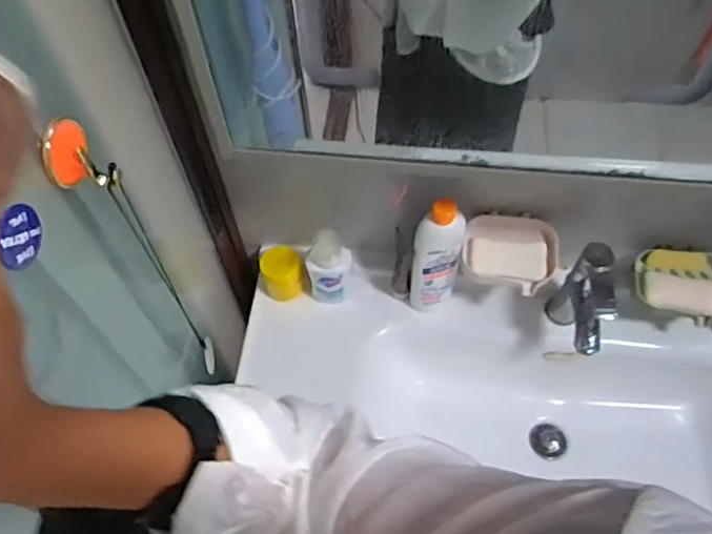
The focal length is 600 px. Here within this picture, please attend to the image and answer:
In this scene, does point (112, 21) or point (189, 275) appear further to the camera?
point (189, 275)

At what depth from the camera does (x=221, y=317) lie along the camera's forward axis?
3.077 ft

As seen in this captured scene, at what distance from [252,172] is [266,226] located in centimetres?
9.3

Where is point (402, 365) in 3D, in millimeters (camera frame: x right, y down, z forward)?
(76, 162, 990)

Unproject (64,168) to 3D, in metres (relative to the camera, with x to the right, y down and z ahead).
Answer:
(-0.239, -0.080, 0.488)

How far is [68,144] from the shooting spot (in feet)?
1.60

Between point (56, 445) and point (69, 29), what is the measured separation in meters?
0.39

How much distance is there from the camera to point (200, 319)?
871 millimetres

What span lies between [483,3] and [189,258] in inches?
23.15

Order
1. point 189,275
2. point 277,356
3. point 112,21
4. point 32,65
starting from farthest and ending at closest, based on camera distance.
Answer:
point 277,356, point 189,275, point 112,21, point 32,65

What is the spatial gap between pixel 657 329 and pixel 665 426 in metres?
0.20

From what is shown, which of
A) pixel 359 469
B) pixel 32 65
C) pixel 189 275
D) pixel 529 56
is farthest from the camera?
pixel 529 56

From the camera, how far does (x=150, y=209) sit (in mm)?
689

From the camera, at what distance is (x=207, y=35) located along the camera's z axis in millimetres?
873

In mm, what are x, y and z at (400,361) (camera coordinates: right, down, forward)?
(72, 155, 987)

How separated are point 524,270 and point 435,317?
179 millimetres

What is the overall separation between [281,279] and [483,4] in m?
0.53

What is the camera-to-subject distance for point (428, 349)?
38.76 inches

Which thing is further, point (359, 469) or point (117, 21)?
point (117, 21)

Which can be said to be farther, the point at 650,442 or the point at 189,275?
the point at 650,442

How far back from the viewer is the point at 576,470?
0.99 meters

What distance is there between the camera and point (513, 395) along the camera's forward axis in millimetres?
1002

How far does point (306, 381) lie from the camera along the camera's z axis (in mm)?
955
